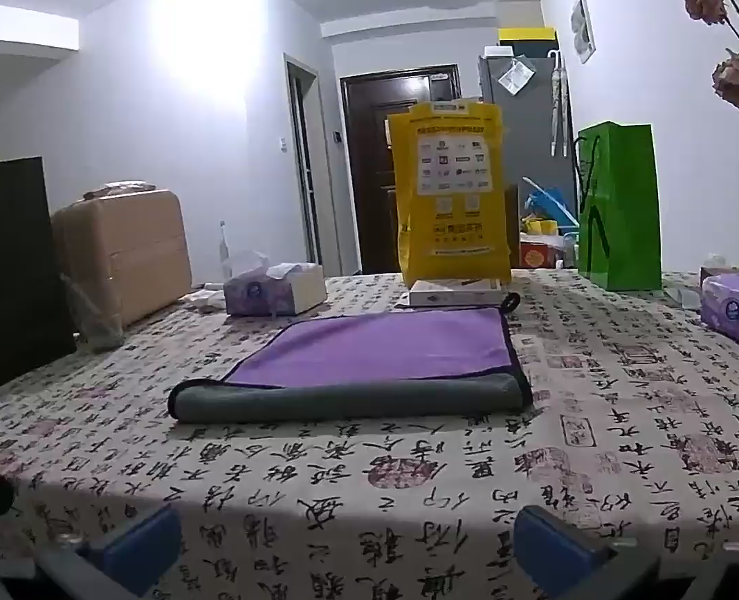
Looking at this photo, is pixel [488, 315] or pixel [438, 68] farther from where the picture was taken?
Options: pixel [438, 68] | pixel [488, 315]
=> pixel [438, 68]
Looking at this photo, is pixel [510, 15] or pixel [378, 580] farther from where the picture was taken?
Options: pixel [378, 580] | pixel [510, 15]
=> pixel [510, 15]
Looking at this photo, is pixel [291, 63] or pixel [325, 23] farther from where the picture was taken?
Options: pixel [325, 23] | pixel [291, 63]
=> pixel [325, 23]
